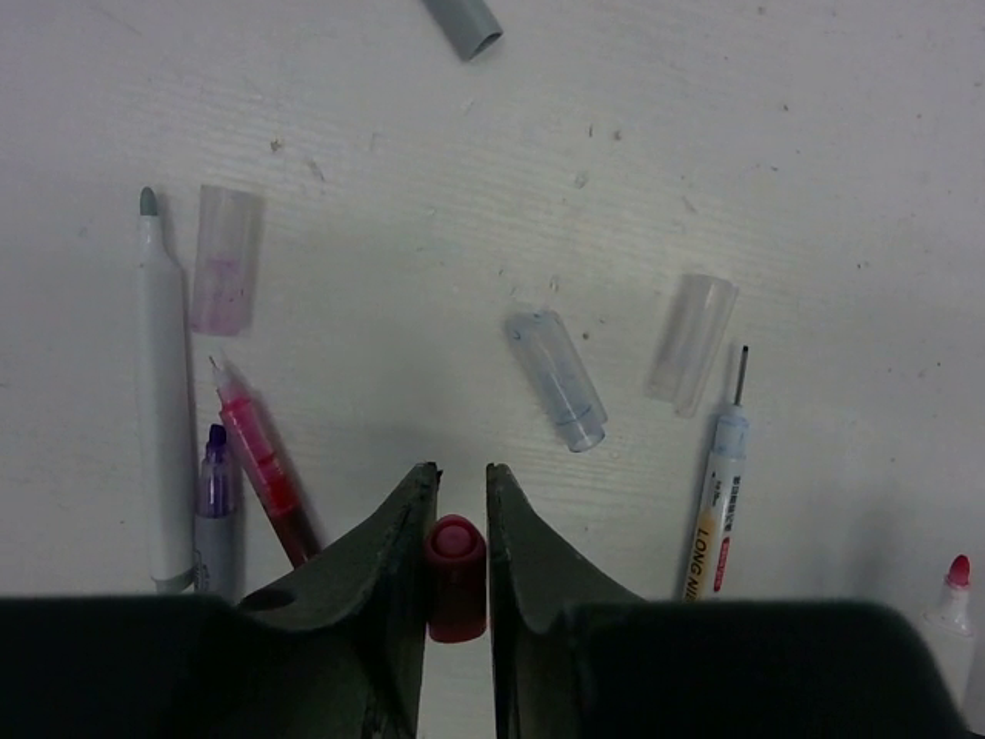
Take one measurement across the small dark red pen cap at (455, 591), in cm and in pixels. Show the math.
Actual size ~ 2.6 cm
Opposite edges: (454, 514), (456, 642)
Size in the image = sqrt((456 - 454)**2 + (642 - 514)**2) = 128 px
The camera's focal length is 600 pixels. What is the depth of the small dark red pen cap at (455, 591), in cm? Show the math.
Depth = focal length * actual size / size in the image = 600 * 2.6 / 128 = 12.2 cm
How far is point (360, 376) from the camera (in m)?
0.17
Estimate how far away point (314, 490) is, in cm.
17.7
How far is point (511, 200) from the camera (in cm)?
17.0
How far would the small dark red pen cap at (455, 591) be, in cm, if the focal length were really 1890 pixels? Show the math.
Depth = focal length * actual size / size in the image = 1890 * 2.6 / 128 = 38.4 cm
